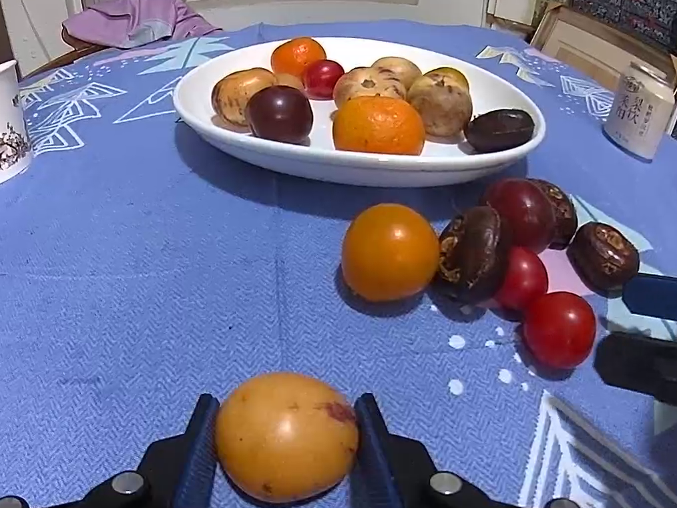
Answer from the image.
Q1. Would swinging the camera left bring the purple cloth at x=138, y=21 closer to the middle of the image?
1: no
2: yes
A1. 2

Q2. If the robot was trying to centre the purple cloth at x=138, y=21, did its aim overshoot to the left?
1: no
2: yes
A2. 1

